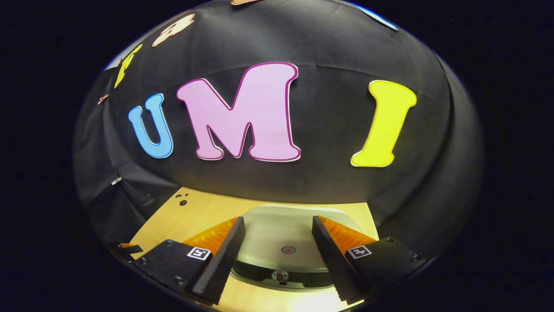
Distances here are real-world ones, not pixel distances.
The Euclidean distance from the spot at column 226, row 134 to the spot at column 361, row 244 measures 15.3 inches.
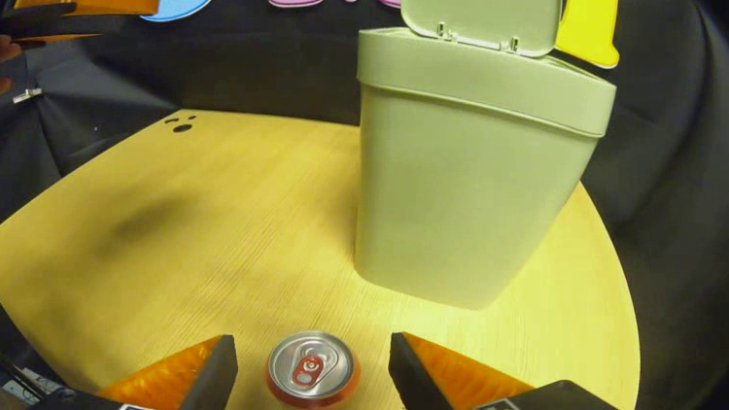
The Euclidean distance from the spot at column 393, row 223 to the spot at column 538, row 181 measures 5.2 inches.
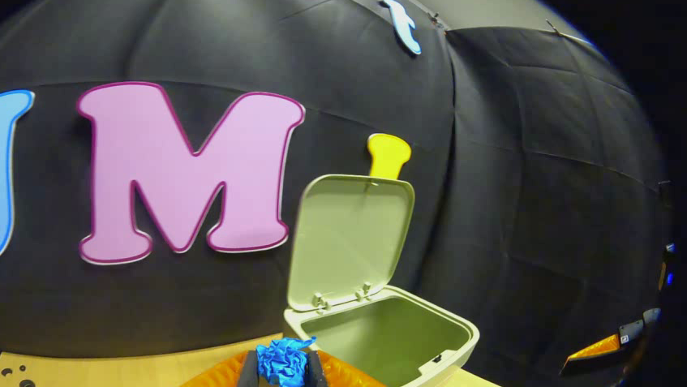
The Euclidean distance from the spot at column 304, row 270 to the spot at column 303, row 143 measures 10.3 inches.
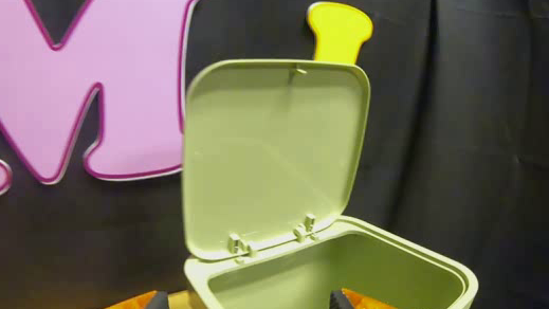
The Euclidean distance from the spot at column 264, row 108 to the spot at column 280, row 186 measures 3.4 inches.
